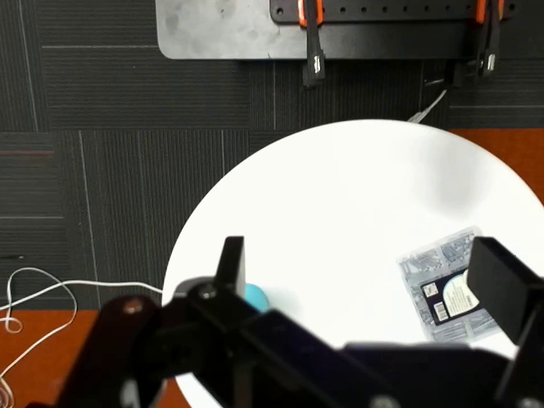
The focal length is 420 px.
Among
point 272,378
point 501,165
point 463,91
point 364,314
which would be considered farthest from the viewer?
point 463,91

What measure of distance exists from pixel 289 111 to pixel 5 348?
1.21 metres

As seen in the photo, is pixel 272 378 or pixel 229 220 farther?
pixel 229 220

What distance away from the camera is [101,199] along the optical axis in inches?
49.50

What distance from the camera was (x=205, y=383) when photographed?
0.11m

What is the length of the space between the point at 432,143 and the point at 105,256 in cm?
107.4

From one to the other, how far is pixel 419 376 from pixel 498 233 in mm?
563

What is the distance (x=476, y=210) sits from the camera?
22.41 inches

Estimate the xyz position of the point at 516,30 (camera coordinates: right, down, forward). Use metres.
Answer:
(0.301, -0.214, 0.508)

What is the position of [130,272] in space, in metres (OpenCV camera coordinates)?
(-0.442, 0.216, 1.307)

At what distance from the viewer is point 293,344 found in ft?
0.29

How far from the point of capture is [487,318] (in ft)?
1.97

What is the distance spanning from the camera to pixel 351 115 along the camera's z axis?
117.9 cm

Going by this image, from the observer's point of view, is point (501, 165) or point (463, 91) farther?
point (463, 91)

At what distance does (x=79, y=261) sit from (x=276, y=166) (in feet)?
3.25

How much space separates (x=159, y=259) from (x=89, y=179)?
1.038 ft

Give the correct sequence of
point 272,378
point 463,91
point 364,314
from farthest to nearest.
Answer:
point 463,91 → point 364,314 → point 272,378

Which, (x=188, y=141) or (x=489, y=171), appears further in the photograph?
(x=188, y=141)

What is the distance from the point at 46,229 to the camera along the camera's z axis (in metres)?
1.29

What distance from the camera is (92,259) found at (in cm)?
130.4

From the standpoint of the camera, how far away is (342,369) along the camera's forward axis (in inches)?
3.06

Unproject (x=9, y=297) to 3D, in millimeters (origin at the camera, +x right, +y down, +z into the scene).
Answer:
(-839, 299, 1344)

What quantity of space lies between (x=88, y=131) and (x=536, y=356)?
1.29 meters
